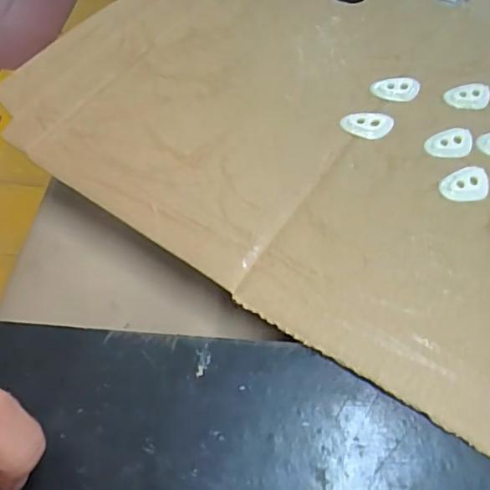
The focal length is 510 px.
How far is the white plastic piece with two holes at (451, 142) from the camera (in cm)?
24.5
